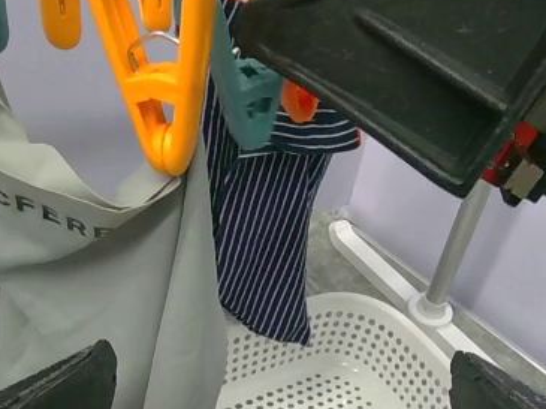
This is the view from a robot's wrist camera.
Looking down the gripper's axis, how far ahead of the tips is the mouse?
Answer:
I can't find the mouse in this picture.
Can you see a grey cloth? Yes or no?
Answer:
Yes
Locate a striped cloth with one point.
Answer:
[262, 231]
